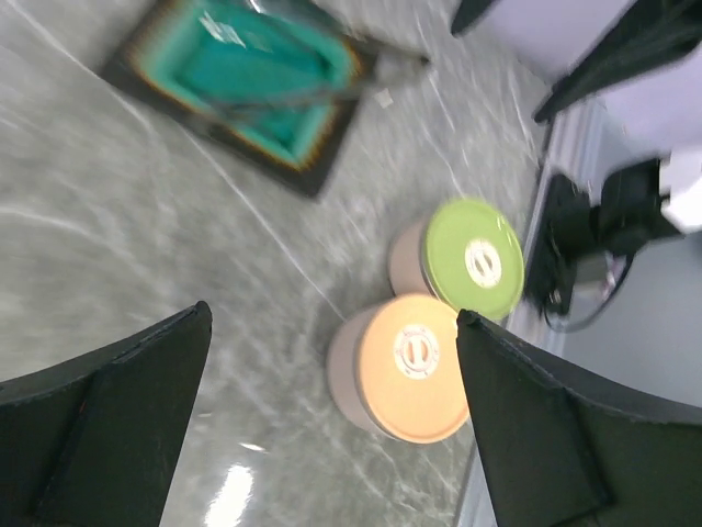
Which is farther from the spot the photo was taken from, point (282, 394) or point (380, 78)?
Point (380, 78) is further.
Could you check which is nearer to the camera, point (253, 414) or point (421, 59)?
Point (253, 414) sits closer.
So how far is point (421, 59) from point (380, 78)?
About 7.6 cm.
